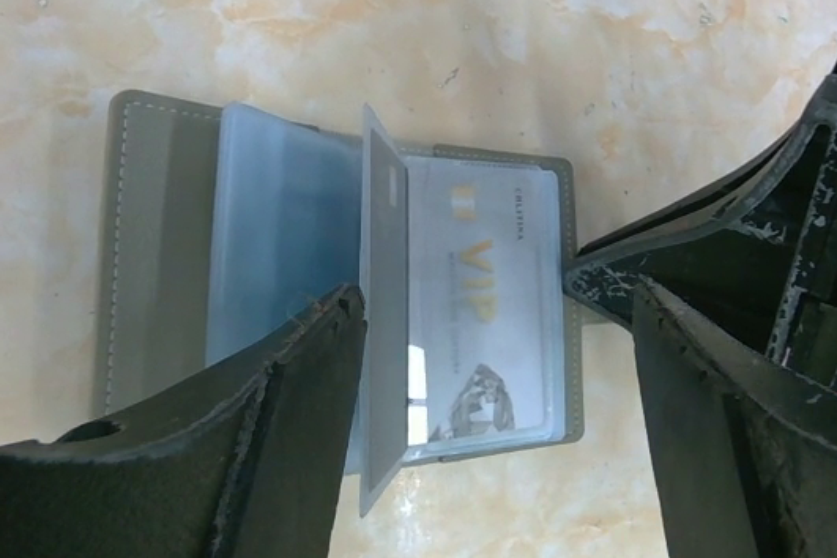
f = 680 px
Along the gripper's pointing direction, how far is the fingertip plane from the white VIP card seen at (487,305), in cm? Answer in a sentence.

Only counting the approach direction, the white VIP card seen at (487,305) is forward of the fingertip plane by 3.9 cm.

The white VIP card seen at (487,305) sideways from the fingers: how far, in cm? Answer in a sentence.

For the fingers to line up with the white VIP card seen at (487,305), the hand should shift 0.3 cm to the left.

